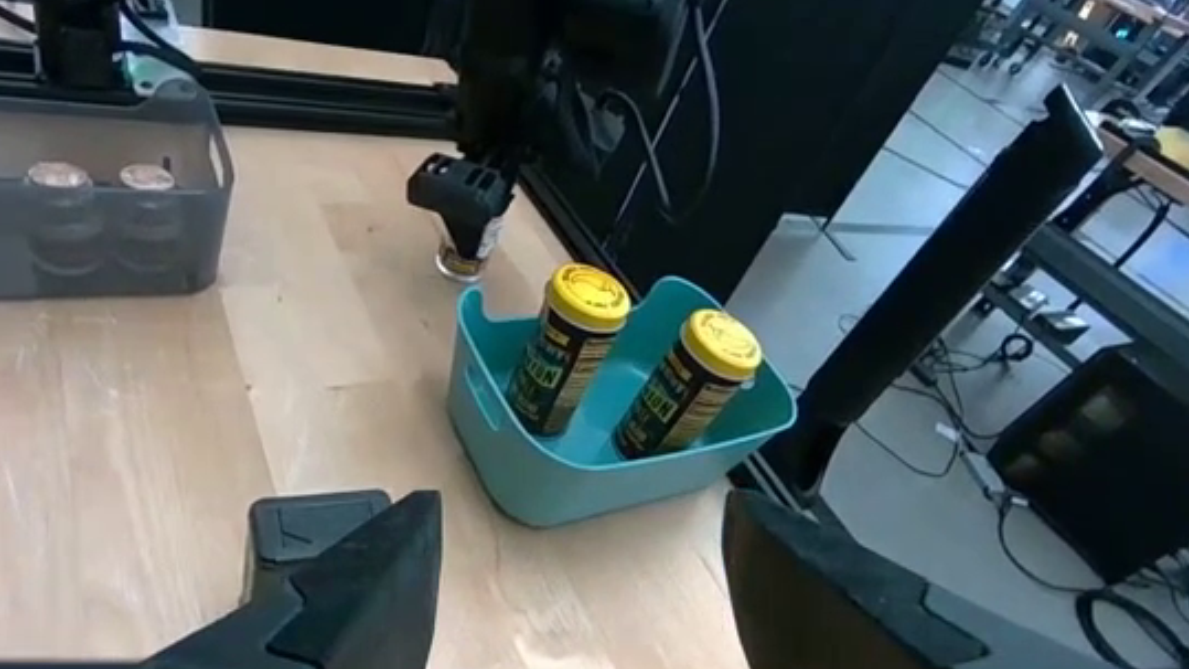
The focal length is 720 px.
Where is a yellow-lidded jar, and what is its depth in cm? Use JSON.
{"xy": [585, 310], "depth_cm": 39.6}
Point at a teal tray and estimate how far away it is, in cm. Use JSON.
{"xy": [556, 480], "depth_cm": 37.4}
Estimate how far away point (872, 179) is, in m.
3.593
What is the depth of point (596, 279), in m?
0.415
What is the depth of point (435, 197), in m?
0.444
